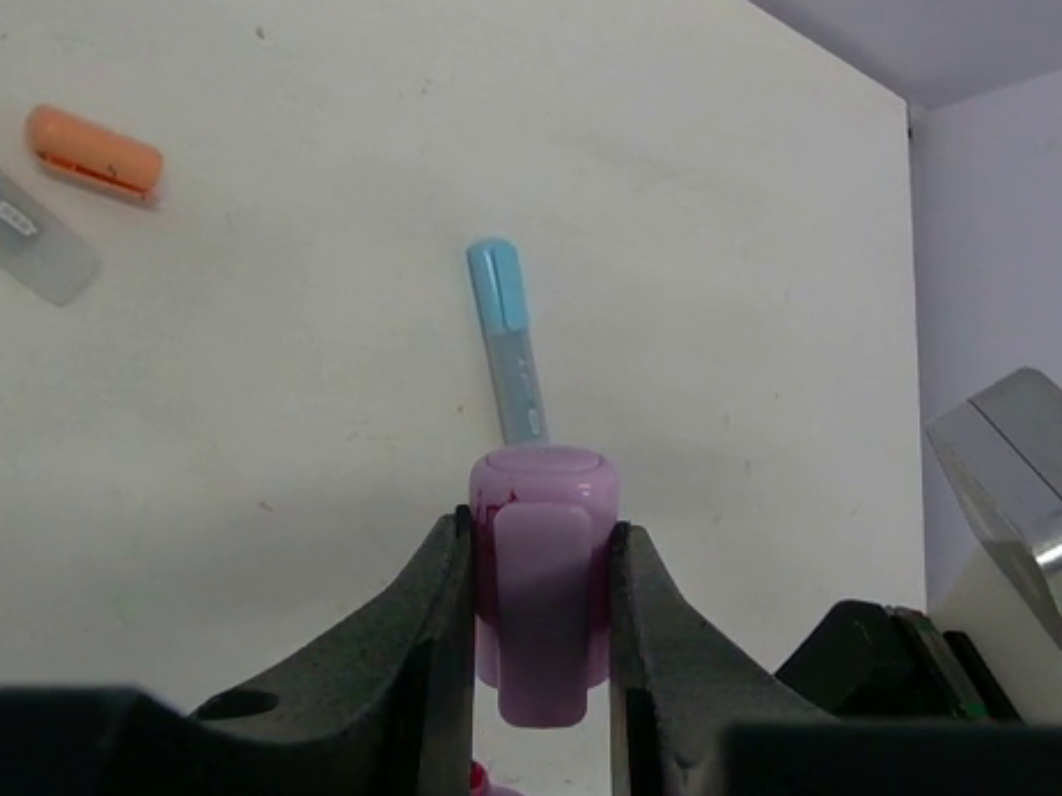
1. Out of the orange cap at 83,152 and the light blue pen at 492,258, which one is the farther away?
light blue pen
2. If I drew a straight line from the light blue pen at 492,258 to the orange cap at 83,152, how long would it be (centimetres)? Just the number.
18
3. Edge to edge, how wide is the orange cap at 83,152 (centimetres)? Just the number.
2
